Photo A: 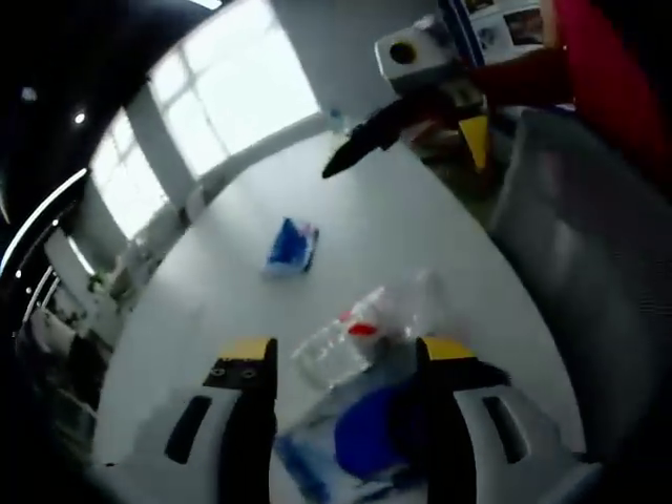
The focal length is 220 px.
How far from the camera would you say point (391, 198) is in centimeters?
approx. 45.9 cm
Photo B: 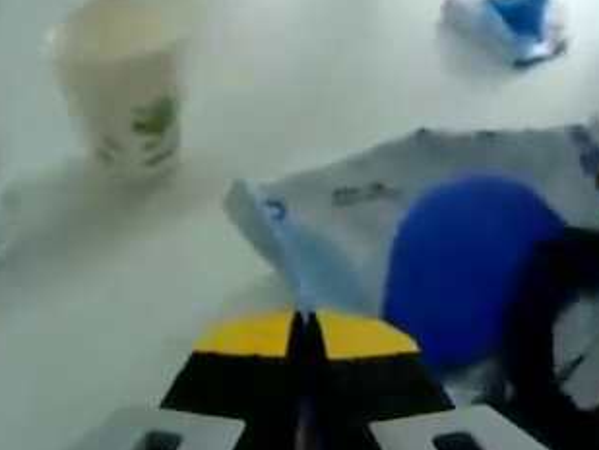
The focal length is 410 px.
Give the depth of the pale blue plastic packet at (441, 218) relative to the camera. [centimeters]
approx. 15.9 cm
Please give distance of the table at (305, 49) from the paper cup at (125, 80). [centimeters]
approx. 18.1 cm
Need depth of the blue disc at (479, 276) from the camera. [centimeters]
approx. 15.0 cm
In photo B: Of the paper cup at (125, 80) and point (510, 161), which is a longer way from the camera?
point (510, 161)
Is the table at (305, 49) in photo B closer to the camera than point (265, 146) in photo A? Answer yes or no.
yes
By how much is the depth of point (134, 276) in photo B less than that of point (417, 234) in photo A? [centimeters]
17.3 cm
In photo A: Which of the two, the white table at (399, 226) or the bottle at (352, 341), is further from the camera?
the white table
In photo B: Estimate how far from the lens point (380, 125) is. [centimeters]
approx. 24.4 cm
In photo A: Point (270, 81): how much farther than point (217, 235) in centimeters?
approx. 98.0 cm
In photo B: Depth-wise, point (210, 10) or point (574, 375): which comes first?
point (574, 375)
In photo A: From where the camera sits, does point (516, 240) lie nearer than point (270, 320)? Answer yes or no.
yes
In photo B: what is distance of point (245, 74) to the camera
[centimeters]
approx. 26.4 cm
